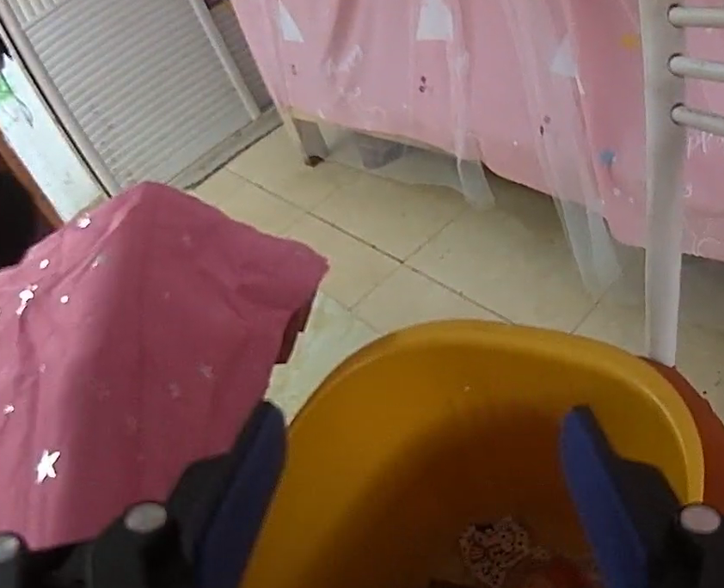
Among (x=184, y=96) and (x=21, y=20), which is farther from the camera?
(x=184, y=96)

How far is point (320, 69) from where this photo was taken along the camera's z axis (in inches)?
56.81

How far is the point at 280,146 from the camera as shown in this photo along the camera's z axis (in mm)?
2219

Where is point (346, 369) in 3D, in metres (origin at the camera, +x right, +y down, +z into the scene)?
(-0.009, 0.043, 0.299)

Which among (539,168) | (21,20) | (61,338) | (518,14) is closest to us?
(61,338)

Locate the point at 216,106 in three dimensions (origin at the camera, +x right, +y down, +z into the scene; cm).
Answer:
(-67.3, -83.7, 222.7)

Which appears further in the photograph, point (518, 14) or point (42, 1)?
point (42, 1)

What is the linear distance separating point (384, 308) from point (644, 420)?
107.4 centimetres

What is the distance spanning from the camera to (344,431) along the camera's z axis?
0.31 meters

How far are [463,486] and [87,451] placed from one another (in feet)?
0.94

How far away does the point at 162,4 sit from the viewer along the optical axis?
1.88m

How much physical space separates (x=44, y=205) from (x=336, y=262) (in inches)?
75.95

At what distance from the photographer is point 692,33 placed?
0.62 m

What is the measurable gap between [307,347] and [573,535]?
39.09 inches

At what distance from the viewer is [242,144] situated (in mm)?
2354

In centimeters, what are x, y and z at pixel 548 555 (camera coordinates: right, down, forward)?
(14.0, 20.7, 36.0)

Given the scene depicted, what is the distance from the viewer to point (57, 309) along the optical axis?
25.4 centimetres

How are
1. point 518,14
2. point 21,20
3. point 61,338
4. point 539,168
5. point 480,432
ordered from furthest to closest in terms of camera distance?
1. point 21,20
2. point 539,168
3. point 518,14
4. point 480,432
5. point 61,338

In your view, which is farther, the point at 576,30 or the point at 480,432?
the point at 576,30

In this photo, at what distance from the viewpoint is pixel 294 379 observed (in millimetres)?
1244

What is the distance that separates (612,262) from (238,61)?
191.3 centimetres

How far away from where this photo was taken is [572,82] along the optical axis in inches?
31.92

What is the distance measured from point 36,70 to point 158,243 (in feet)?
6.65
